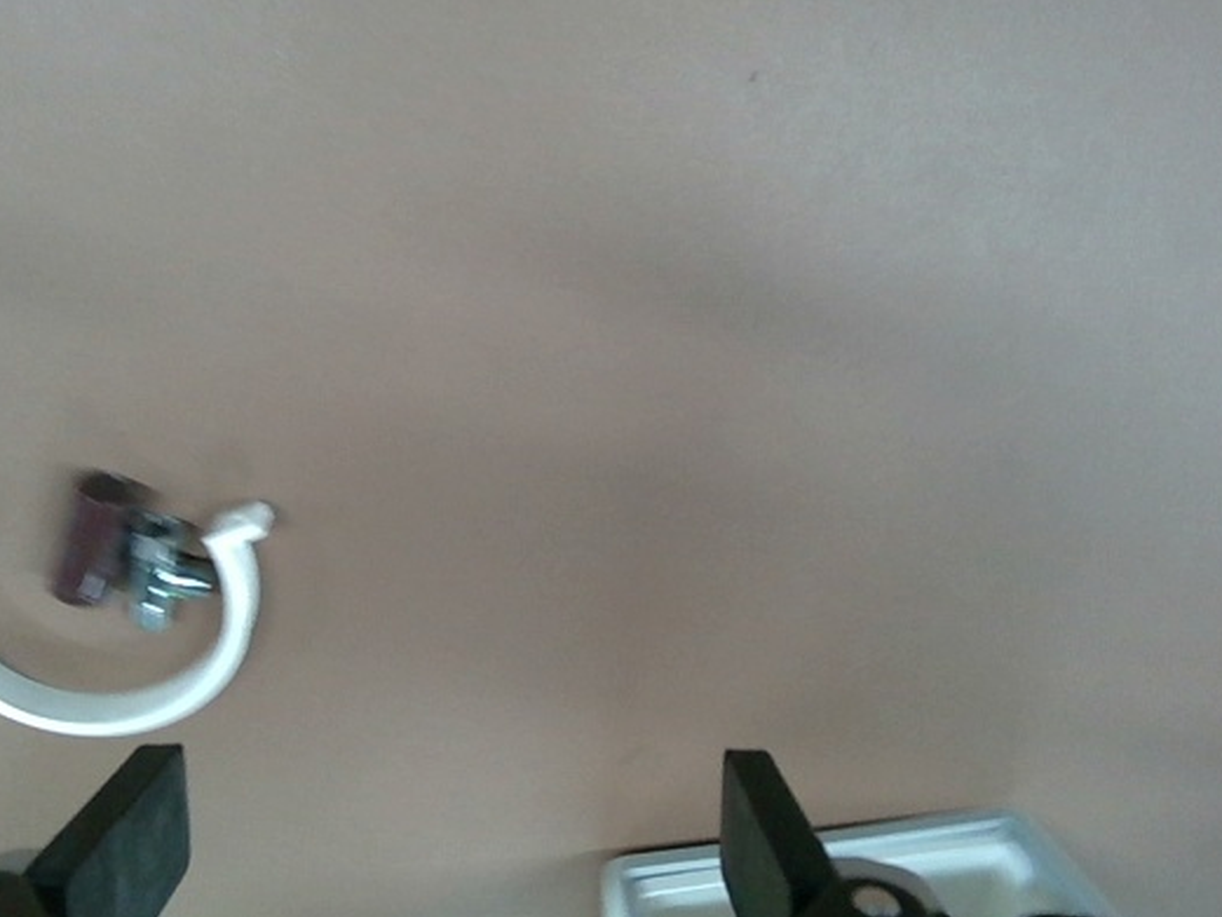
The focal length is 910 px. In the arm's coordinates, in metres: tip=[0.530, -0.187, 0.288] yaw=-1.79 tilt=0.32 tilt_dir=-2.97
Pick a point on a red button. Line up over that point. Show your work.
Red button: pixel (113, 545)
Where the gripper would land: (411, 360)
Gap right in the image ≈ -0.147 m
Gap up in the image ≈ -0.078 m
Image right, in the arm's axes = (cos(yaw), sin(yaw)) = (cos(-1.79), sin(-1.79)) = (-0.217, -0.976)
Image up, in the arm's axes = (-sin(yaw), cos(yaw)) = (0.976, -0.217)
Move = gap right × image right + gap up × image up = -0.147 × (-0.217, -0.976) + (-0.078) × (0.976, -0.217) = (-0.044, 0.160) m
New position = tip + move = (0.530, -0.187) + (-0.044, 0.160) = (0.486, -0.027) m
Distance to move = √((-0.044)² + 0.160²) = 0.166 m
Lined up before moving (within 0.02 m)? 0.166 ≥ 0.02, so no
